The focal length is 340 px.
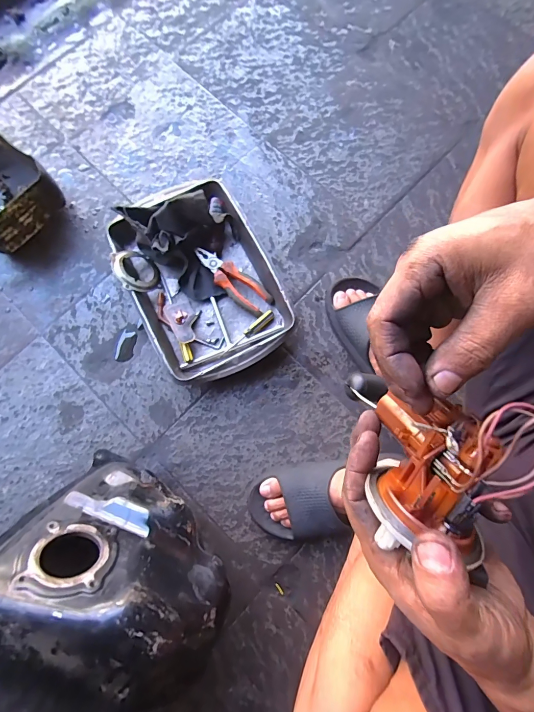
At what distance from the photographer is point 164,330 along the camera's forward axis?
627mm

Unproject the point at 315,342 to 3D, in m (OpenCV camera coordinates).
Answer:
(0.089, -0.024, 0.632)

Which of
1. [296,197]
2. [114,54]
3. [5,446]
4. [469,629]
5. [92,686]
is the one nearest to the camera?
[469,629]

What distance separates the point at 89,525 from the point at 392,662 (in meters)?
0.339

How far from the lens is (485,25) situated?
0.758 metres

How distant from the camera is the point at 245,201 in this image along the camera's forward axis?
0.686 m

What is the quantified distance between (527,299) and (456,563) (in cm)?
13.1

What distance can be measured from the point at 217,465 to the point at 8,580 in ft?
1.015

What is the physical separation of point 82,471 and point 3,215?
458 mm

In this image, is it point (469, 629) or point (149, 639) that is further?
point (149, 639)

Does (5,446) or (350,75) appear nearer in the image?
(5,446)

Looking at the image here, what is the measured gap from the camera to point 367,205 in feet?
2.238

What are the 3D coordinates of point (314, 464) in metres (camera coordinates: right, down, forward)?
(0.080, 0.182, 0.578)

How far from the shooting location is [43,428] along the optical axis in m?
0.597

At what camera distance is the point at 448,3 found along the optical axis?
30.00 inches

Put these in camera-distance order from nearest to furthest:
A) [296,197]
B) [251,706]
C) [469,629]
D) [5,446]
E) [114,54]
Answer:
[469,629] → [251,706] → [5,446] → [296,197] → [114,54]

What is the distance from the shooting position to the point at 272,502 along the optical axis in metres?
0.551

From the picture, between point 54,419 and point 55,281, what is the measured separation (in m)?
0.260

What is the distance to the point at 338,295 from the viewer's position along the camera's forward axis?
0.617 m

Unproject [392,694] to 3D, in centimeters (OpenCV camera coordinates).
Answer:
(8.5, 23.0, 23.3)

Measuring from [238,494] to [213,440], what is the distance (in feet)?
0.328

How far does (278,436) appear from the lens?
1.966ft

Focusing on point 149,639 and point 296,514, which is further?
point 296,514
